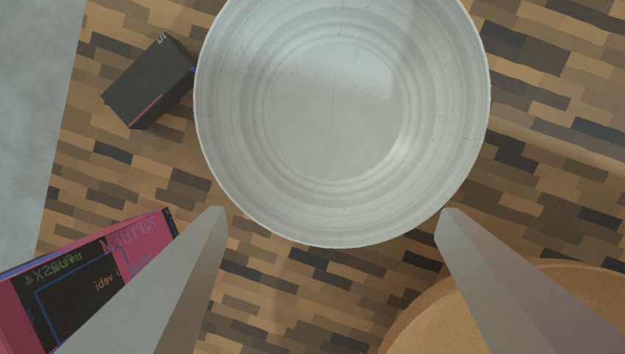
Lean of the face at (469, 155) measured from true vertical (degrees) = 8
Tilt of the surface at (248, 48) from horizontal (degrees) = 50
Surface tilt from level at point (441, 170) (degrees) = 62
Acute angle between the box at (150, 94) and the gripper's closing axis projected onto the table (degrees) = 41
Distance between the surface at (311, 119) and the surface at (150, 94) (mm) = 97
